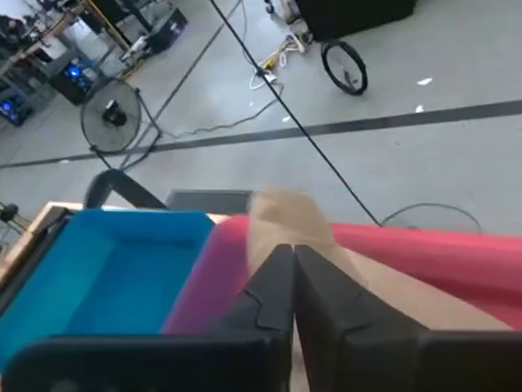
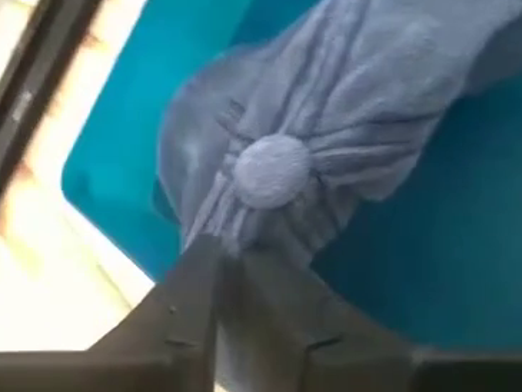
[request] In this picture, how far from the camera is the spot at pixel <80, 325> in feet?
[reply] ~1.0 ft.
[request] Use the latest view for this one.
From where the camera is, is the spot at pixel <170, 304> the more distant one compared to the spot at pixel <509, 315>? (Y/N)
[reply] N.
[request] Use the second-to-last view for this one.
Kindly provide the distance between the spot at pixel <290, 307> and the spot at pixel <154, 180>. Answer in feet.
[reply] ~7.8 ft.
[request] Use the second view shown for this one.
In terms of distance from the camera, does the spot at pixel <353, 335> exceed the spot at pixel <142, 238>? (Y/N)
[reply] N.
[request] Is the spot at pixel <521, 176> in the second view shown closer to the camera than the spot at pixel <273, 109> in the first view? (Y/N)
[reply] Y.
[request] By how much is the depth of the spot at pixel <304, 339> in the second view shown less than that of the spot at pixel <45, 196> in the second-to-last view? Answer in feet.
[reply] 10.4 ft.
